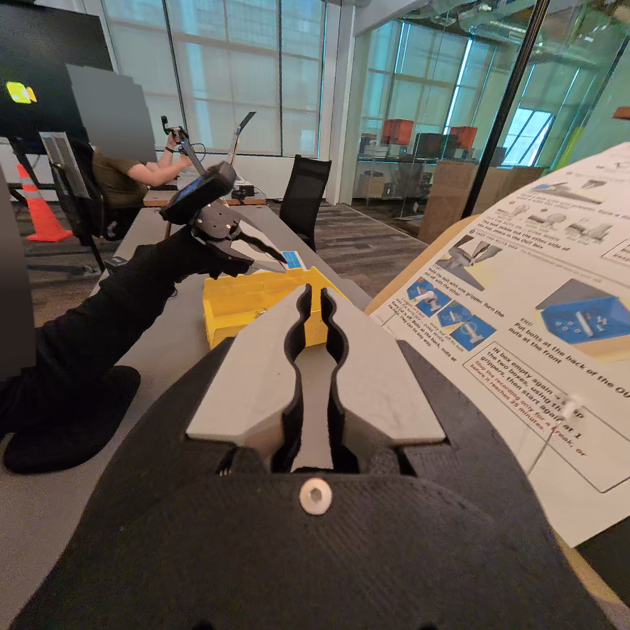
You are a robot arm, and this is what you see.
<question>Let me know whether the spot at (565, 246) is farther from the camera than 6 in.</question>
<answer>yes</answer>
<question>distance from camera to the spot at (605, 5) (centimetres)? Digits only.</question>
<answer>280.7</answer>
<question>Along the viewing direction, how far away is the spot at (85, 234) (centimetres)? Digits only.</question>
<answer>170.5</answer>
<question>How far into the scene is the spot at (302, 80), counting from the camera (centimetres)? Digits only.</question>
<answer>431.8</answer>
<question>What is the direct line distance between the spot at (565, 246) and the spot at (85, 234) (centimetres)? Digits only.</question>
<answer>229.9</answer>
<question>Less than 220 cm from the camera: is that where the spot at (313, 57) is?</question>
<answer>no</answer>
